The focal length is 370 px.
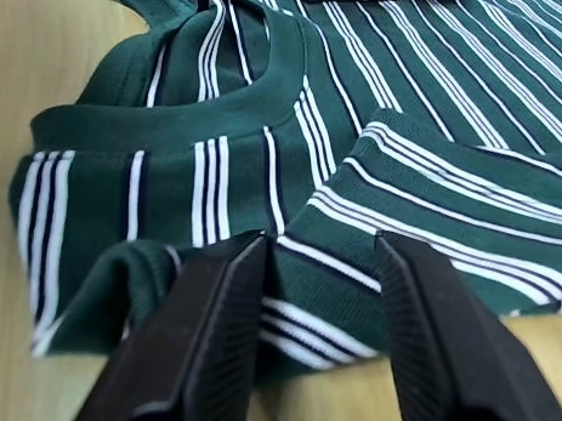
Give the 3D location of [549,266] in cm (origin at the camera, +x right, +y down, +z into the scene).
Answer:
(9.5, 2.0, 12.1)

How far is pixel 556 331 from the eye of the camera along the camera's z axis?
0.379 feet

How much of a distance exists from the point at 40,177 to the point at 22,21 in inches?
5.24

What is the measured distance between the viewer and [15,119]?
161 mm

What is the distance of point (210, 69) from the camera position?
0.171 metres

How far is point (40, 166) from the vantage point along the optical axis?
4.96 inches

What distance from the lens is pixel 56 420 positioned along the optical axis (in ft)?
0.324

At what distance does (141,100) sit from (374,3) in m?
0.171

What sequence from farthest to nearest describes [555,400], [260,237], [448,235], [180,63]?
[180,63]
[448,235]
[260,237]
[555,400]

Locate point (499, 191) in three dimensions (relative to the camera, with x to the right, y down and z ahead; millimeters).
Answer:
(87, -8, 138)

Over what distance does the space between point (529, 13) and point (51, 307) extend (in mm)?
342

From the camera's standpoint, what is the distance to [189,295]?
0.070 m

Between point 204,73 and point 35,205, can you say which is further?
point 204,73

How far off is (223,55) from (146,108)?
5.4cm

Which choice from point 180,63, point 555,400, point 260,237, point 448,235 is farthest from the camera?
point 180,63

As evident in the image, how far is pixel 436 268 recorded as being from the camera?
71 mm

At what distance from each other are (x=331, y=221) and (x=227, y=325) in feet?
0.186

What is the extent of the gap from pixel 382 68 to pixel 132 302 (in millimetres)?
164

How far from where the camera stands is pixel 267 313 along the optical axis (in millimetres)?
99

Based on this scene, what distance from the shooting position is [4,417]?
0.099 m

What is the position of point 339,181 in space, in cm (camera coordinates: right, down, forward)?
(2.1, -1.1, 13.2)

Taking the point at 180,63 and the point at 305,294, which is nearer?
the point at 305,294
